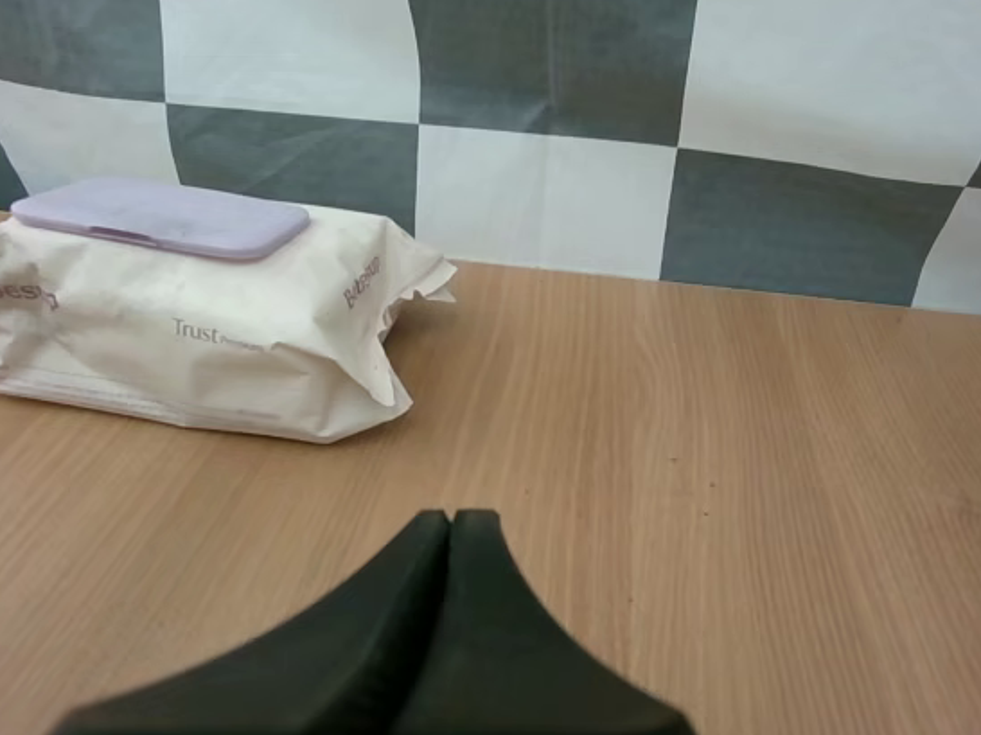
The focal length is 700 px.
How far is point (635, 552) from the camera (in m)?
0.259
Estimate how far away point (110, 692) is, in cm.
20.9
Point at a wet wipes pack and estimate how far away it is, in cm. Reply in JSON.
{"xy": [220, 317], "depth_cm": 26.7}
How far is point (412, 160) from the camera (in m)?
0.427
